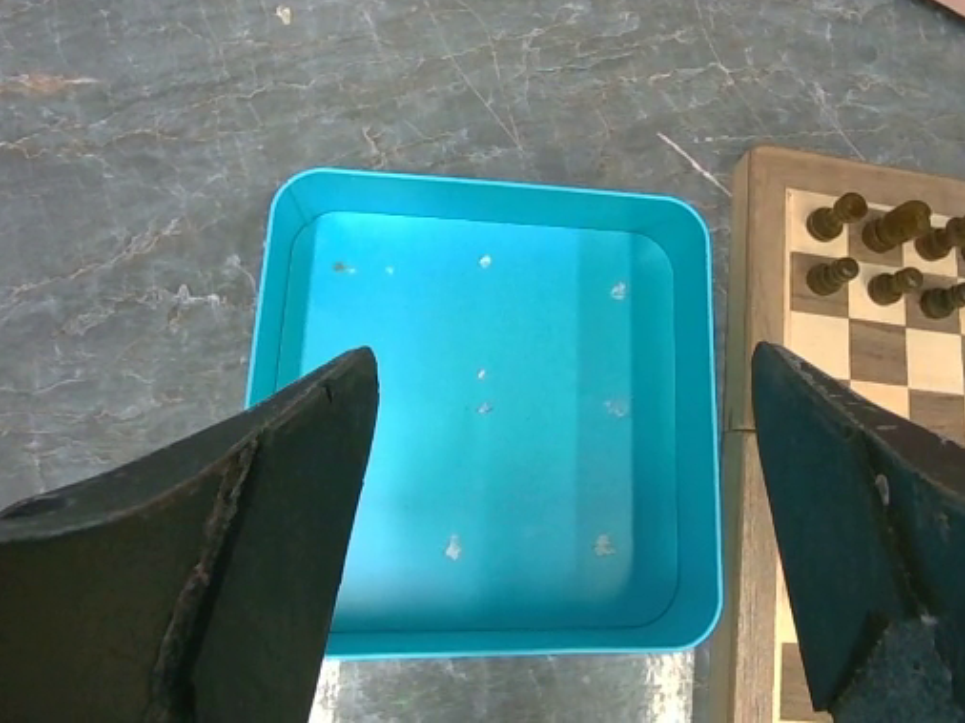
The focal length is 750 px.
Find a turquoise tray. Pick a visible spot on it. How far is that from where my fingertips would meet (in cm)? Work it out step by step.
Where the fingertips would meet: pixel (560, 365), depth ~ 14.9 cm
Turquoise tray: pixel (536, 512), depth ~ 33.4 cm
Ahead = object depth - fingertip depth = 33.4 - 14.9 = 18.5 cm
Right of the fingertips ~ -1.4 cm
Down from the fingertips ~ 9.0 cm
Distance = sqrt(ahead**2 + right**2 + down**2) = sqrt(18.5**2 + (-1.4)**2 + 9.0**2) = 20.6 cm
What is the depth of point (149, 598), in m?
0.070
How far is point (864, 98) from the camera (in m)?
0.428
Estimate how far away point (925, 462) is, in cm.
8.6
